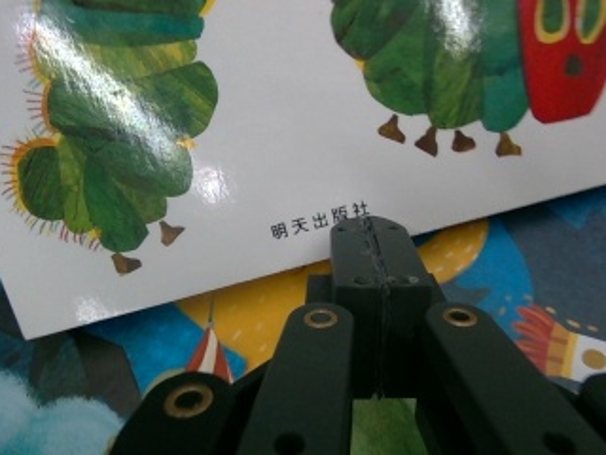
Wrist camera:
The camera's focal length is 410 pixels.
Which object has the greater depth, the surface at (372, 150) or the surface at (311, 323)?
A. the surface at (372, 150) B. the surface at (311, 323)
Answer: A
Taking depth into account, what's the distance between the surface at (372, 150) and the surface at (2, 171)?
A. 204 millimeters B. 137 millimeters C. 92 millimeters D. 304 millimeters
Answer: C
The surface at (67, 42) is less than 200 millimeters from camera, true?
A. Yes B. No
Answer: A
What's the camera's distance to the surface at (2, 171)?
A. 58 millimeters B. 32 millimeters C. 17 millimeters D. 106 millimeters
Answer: D
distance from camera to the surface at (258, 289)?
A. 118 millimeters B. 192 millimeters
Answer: A
